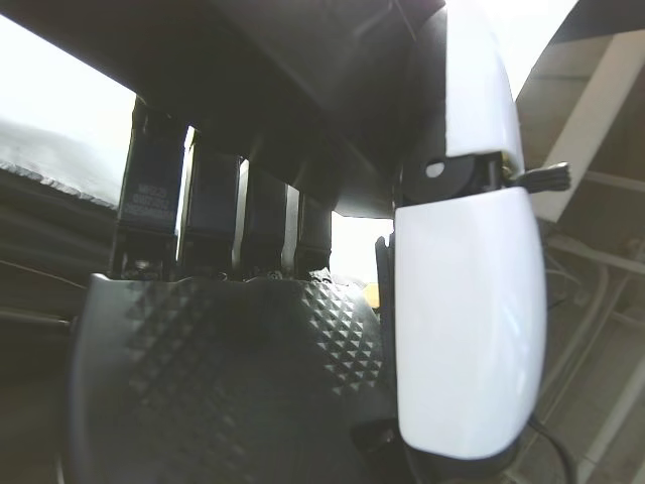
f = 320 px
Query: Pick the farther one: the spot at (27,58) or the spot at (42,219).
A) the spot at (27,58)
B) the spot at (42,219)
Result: B) the spot at (42,219)
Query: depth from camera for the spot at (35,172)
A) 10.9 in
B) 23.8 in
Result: A) 10.9 in
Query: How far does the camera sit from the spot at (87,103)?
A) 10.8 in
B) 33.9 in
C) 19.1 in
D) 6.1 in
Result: A) 10.8 in
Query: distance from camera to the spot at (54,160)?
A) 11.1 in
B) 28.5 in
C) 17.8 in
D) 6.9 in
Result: A) 11.1 in
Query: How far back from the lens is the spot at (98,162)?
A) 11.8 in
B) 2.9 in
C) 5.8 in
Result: A) 11.8 in
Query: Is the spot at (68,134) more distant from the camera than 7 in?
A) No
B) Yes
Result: B) Yes
